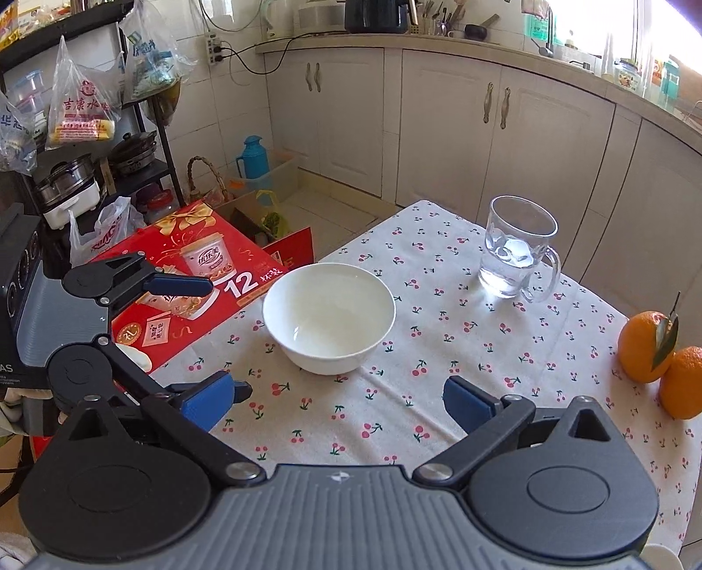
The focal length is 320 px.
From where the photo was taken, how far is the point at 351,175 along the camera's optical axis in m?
1.464

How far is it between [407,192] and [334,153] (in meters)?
0.426

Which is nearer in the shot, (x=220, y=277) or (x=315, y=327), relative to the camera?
(x=315, y=327)

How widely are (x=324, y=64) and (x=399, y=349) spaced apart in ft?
4.521

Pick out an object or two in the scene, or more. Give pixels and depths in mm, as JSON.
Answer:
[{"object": "red gift carton", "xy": [244, 257], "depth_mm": 452}]

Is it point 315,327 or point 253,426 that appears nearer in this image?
point 253,426

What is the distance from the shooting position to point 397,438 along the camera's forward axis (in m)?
0.246

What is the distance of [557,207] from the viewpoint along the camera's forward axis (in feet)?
2.818

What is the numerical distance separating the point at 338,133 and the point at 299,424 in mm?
1403

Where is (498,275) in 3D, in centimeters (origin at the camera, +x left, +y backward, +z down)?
(-17.8, -33.8, -3.0)

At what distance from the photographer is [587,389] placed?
0.259 metres

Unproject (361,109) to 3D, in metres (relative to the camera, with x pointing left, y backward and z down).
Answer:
(-0.090, -1.192, -0.800)

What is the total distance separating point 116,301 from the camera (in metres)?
0.189

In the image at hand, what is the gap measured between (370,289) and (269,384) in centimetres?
12.7

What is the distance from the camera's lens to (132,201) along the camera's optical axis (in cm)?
111.7

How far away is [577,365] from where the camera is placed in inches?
11.01

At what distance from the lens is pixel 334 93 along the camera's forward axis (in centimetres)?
122.6

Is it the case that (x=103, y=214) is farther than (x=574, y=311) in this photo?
Yes
